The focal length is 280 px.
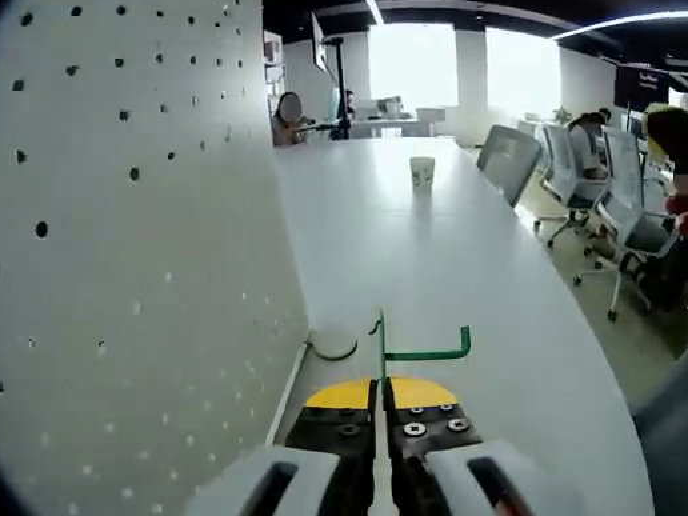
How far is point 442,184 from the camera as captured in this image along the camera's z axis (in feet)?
2.448

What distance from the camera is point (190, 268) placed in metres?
0.137

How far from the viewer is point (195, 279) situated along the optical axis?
5.58 inches

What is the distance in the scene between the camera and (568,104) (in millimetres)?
3620

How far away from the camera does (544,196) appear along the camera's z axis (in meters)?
2.554

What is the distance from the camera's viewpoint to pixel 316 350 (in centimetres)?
30.3

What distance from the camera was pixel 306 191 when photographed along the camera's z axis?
2.679 feet

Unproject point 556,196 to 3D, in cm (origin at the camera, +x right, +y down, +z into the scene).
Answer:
(148.3, -42.4, 153.8)

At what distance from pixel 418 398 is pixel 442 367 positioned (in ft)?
0.662

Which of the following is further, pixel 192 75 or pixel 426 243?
pixel 426 243

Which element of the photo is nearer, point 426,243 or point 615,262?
point 426,243

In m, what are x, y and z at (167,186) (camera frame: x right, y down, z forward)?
(-0.088, -0.034, 0.116)

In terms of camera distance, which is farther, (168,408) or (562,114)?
(562,114)

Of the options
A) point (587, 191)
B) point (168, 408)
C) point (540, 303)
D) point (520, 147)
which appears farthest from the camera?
point (587, 191)

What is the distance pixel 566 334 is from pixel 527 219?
239.7 centimetres

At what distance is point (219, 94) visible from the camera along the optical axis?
0.463ft

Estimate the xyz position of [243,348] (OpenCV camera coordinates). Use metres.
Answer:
(-0.074, 0.065, 0.188)

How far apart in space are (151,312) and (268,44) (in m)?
4.460

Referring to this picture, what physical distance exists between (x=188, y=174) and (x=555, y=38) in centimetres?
653.4

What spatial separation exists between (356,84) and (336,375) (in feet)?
16.749

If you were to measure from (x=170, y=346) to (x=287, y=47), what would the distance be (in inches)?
210.03

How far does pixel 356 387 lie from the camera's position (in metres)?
0.100

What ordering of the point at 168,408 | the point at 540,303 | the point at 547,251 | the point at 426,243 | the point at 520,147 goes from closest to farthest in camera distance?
the point at 168,408 < the point at 540,303 < the point at 426,243 < the point at 520,147 < the point at 547,251
